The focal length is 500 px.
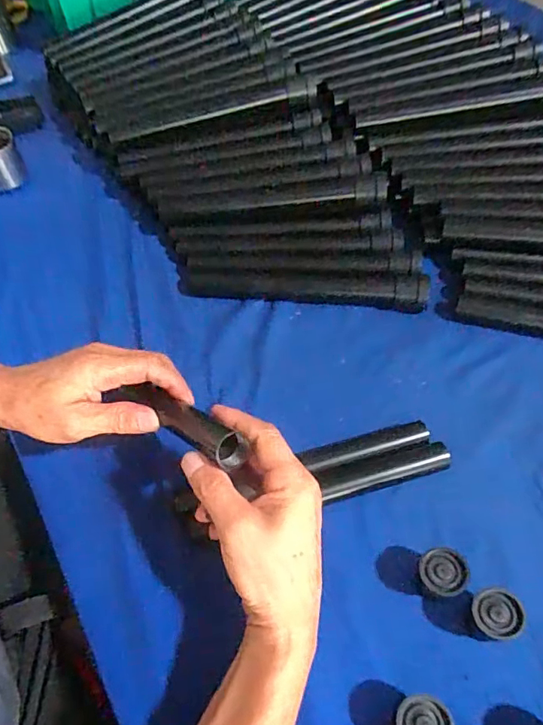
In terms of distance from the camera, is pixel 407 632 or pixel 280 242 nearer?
pixel 407 632

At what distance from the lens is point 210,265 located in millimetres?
571

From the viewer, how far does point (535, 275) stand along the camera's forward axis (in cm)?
53.4

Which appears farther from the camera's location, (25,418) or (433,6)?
(433,6)

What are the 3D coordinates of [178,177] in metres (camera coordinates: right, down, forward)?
(-0.106, -0.201, 0.624)

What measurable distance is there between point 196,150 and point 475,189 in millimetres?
321

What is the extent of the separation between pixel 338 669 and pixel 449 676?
79 mm

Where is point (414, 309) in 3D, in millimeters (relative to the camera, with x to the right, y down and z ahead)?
(146, -47, 527)

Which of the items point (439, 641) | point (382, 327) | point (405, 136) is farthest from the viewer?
point (405, 136)

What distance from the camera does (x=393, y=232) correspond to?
574 mm

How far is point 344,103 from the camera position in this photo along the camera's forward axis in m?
0.671

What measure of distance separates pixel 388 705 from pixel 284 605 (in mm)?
123

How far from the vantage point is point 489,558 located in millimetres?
370

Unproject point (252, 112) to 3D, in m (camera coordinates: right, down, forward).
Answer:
(-0.022, -0.282, 0.657)

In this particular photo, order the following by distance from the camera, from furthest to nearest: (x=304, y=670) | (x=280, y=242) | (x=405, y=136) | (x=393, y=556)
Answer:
(x=405, y=136)
(x=280, y=242)
(x=393, y=556)
(x=304, y=670)

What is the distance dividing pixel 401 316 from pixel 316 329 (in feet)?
0.291

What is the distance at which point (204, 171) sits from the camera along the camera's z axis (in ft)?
2.061

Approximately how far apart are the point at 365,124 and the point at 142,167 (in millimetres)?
268

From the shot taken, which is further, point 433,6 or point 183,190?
point 433,6

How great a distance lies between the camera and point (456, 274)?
1.785 ft

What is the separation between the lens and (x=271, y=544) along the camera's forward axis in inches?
10.96

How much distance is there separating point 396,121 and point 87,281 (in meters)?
0.444

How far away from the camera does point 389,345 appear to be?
50.7 cm
